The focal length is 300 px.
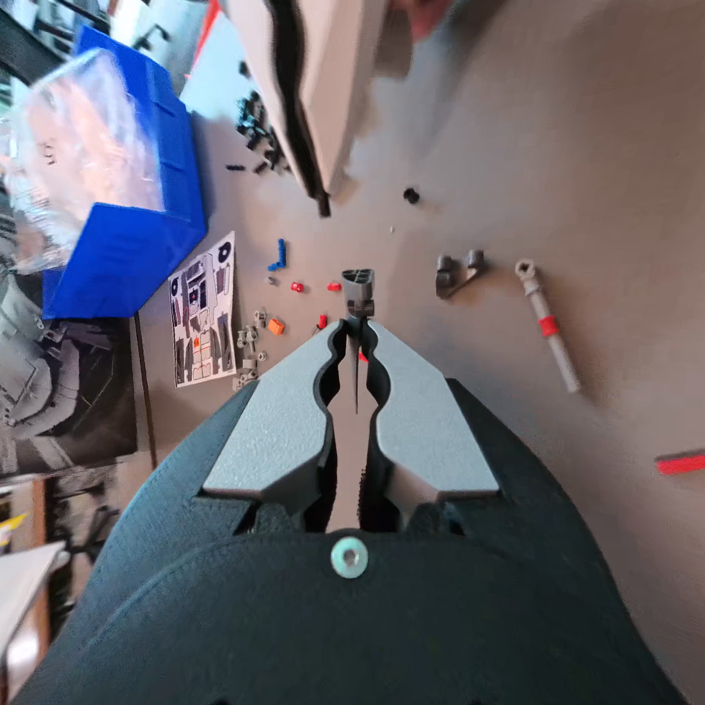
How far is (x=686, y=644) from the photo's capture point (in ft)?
0.361

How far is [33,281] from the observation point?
0.423 metres

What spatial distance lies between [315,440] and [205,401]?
1.005 ft

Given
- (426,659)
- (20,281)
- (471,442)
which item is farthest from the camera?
(20,281)

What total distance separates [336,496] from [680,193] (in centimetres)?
23.9

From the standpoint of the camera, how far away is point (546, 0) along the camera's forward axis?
0.142 m

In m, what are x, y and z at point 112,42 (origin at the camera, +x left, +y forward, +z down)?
(0.251, 0.309, -0.324)

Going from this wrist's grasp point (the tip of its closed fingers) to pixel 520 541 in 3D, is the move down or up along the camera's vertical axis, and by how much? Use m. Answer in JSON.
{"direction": "down", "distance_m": 0.050}

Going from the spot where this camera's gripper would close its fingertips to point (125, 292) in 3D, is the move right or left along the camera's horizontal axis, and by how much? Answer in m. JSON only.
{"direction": "left", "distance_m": 0.316}

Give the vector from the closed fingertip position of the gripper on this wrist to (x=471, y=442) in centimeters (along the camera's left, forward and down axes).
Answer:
(-3.0, -7.8, 3.8)

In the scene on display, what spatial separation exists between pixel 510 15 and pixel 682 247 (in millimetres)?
144

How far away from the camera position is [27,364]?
0.394 m

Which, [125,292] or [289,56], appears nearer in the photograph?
[289,56]

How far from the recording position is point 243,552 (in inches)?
1.96

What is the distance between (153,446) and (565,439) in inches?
19.14

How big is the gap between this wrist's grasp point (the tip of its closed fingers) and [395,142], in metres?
0.131

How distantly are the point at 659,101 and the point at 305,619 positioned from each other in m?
0.204

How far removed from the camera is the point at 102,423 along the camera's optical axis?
17.25 inches

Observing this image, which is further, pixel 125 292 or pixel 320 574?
pixel 125 292

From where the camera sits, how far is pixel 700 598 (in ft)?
0.355

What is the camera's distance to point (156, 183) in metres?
0.321

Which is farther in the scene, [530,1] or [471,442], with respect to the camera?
[530,1]

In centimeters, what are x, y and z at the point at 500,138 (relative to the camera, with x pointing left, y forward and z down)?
(-7.7, 15.4, -11.1)

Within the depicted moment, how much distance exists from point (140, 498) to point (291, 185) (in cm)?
25.9

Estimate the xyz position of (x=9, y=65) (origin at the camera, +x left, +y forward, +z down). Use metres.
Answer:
(1.525, 1.316, -1.277)

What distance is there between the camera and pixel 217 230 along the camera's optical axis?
0.330 meters

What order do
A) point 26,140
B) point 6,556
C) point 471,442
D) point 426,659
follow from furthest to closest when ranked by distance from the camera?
point 26,140, point 6,556, point 471,442, point 426,659
